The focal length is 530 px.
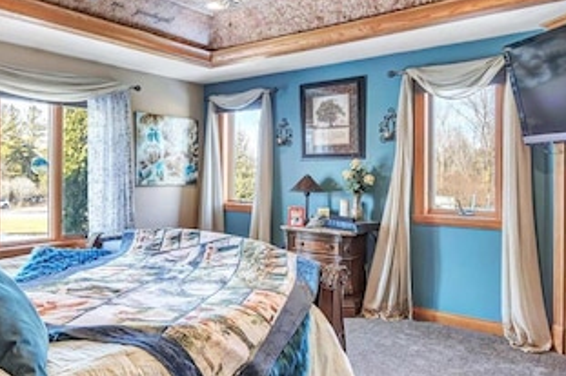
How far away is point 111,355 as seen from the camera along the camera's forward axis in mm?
1636

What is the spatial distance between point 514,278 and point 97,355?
340 centimetres

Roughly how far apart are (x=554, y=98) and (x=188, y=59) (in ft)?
9.72

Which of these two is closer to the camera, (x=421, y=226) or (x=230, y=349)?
(x=230, y=349)

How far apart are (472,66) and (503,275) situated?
1646mm

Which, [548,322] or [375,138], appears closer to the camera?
[548,322]

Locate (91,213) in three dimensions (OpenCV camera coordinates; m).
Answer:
(-1.81, 0.24, 4.79)

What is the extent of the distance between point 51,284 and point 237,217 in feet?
11.4

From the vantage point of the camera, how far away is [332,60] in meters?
5.08

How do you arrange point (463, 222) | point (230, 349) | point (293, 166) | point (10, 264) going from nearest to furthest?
point (230, 349), point (10, 264), point (463, 222), point (293, 166)

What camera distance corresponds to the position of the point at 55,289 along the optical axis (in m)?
2.43

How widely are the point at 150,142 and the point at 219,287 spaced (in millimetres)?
3216

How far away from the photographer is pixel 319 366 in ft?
8.19

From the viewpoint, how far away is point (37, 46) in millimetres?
4223

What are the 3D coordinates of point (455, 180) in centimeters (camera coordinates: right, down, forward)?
(145, -6, 474)

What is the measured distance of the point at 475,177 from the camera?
464 cm

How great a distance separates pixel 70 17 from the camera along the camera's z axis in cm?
369

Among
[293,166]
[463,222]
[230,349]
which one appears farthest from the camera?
[293,166]

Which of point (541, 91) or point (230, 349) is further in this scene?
point (541, 91)

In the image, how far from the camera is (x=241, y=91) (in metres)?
5.87

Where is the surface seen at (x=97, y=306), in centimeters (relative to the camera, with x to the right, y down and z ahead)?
(-79, 50, 216)

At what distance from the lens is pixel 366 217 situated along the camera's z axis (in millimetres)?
5087

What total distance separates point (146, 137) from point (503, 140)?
3264mm
